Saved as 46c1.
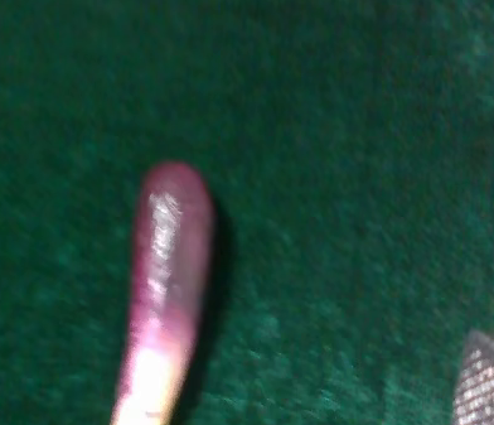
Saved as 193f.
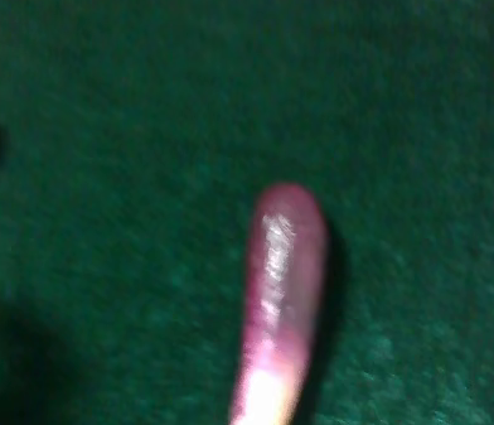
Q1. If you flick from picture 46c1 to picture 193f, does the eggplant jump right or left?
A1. right

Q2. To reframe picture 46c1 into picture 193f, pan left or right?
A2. left

